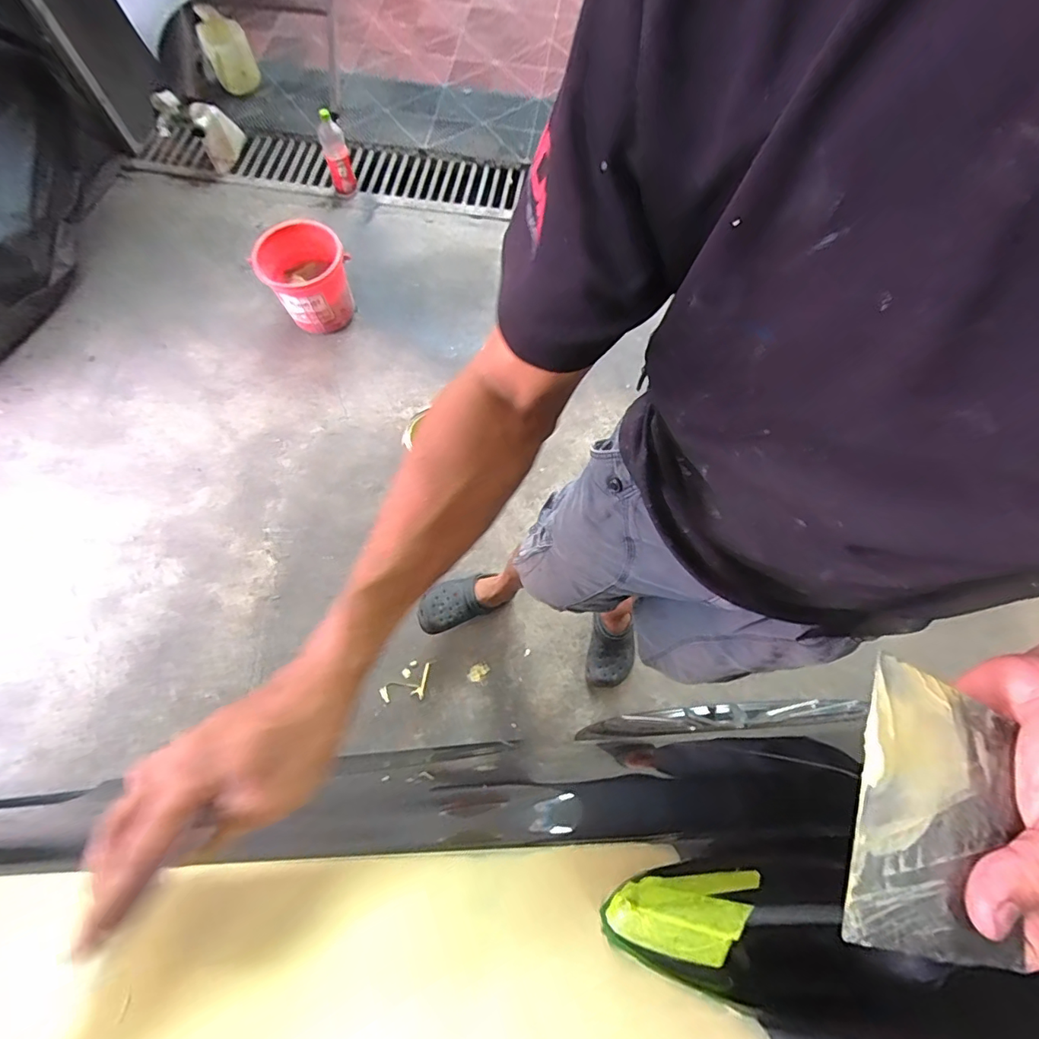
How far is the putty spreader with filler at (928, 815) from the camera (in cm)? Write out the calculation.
Edges: (932, 676), (934, 962)
True size ~ 13.1 cm
Size in the image = sqrt((934 - 932)**2 + (962 - 676)**2) = 286 px
Focal length ~ 500 px
Depth = focal length * true size / size in the image = 500 * 13.1 / 286 = 22.9 cm
